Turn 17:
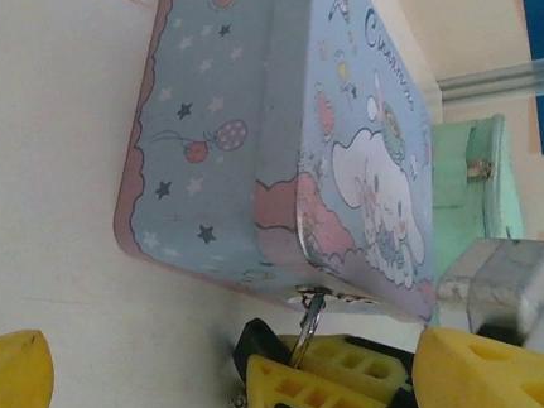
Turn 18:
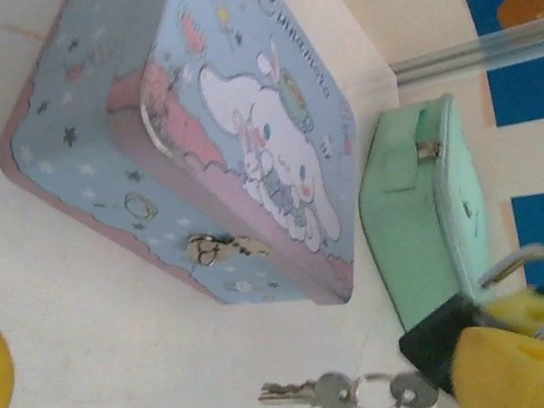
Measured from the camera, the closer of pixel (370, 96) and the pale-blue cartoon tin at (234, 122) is the pale-blue cartoon tin at (234, 122).
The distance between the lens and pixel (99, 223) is twenty-one centimetres.
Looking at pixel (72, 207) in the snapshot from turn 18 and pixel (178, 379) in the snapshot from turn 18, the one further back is pixel (178, 379) in the snapshot from turn 18.
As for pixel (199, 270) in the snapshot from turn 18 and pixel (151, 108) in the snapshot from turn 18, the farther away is pixel (199, 270) in the snapshot from turn 18.
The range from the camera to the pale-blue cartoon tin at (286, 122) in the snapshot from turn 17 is fifteen centimetres.
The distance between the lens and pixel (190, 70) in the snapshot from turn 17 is eighteen centimetres.
